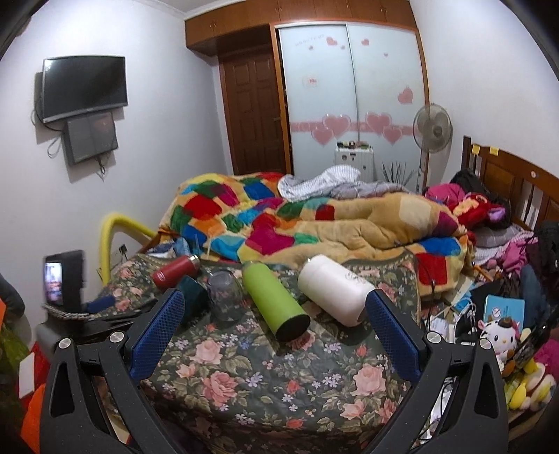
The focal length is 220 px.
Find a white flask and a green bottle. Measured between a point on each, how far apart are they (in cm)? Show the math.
White flask: pixel (333, 293), depth ≈ 32.7 cm
Green bottle: pixel (274, 302), depth ≈ 34.3 cm
Offset in the image plane ≈ 9.7 cm
Depth offset = 34.3 - 32.7 = 1.6 cm
Straight-line distance = √(offset in the image plane² + depth offset²) = √(9.7² + 1.6²) = 9.8 cm
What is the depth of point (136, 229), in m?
1.395
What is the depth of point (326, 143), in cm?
201.0
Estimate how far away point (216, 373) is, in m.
0.289
